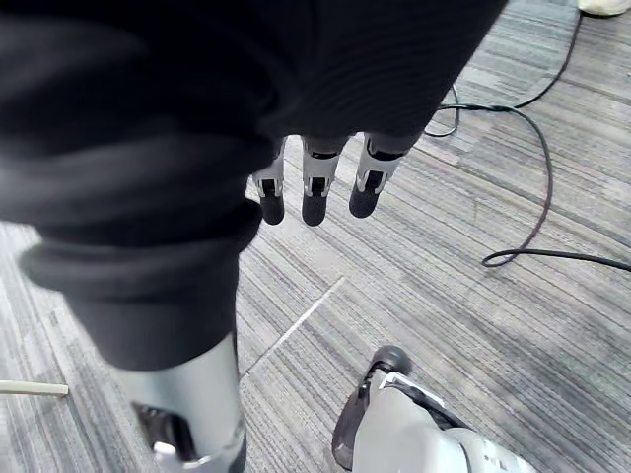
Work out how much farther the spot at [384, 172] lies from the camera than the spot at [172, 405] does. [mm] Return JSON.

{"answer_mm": 85}

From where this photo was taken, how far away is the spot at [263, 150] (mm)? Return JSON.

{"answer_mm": 62}

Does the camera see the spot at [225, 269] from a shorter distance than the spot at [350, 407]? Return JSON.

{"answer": true}

